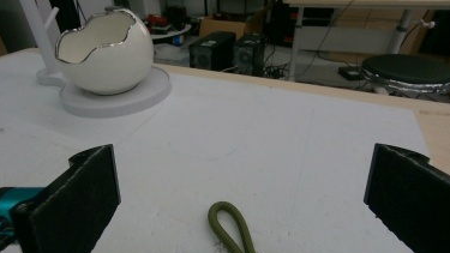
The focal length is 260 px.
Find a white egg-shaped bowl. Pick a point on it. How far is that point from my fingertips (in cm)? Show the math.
Where the fingertips would meet: at (233, 158), depth ≈ 11.2 cm
White egg-shaped bowl: at (102, 50), depth ≈ 31.7 cm
Ahead = object depth - fingertip depth = 31.7 - 11.2 = 20.5 cm
Right of the fingertips ≈ -14.4 cm
Down from the fingertips ≈ -12.0 cm
Total distance = √(ahead² + right² + down²) = √(20.5² + (-14.4)² + (-12.0)²) = 27.8 cm
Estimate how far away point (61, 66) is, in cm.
33.6
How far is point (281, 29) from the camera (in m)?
2.620
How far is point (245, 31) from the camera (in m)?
2.424
